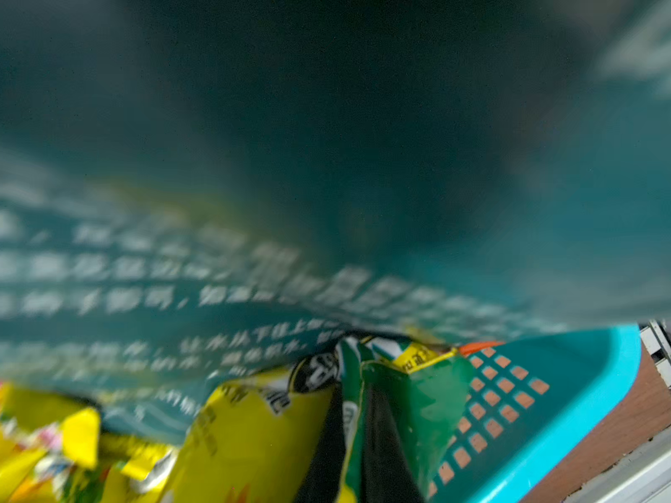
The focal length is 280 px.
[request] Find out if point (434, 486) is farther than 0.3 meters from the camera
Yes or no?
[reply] no
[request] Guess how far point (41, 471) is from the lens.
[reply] 11.5 centimeters
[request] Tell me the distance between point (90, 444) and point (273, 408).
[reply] 7.3 centimeters
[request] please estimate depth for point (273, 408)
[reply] 9.1 centimeters
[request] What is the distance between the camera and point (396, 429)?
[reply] 7.4 centimeters
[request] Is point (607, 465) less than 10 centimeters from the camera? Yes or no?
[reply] no
